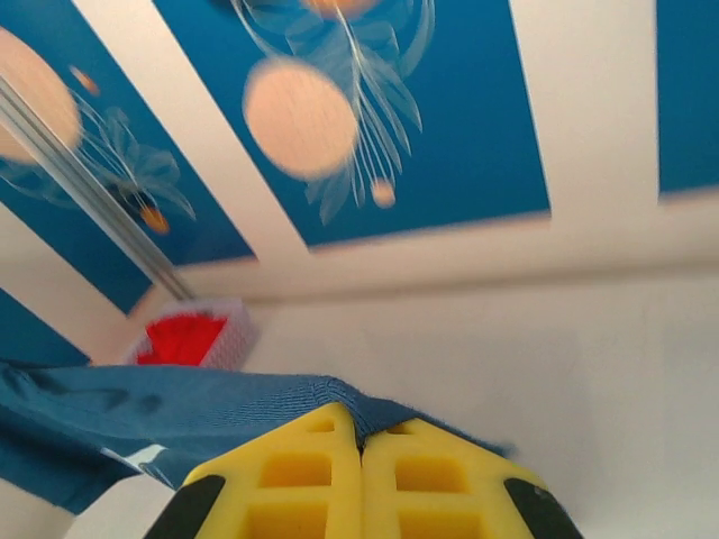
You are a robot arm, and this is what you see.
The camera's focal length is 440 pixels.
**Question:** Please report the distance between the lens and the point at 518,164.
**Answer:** 22.5 inches.

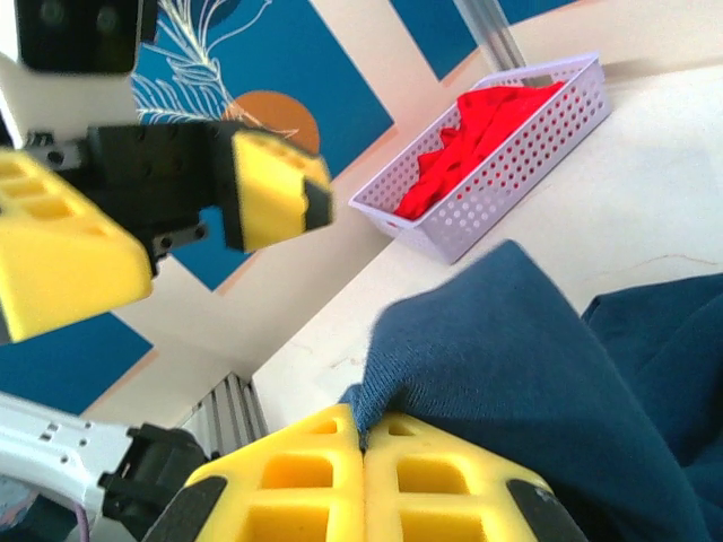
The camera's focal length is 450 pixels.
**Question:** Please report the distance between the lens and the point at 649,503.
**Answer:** 3.9 inches.

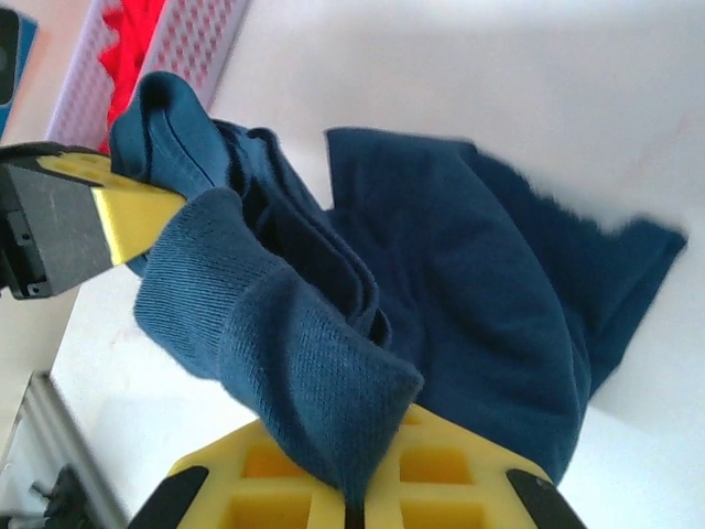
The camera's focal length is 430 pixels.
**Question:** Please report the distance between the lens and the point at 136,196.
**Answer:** 7.3 inches.

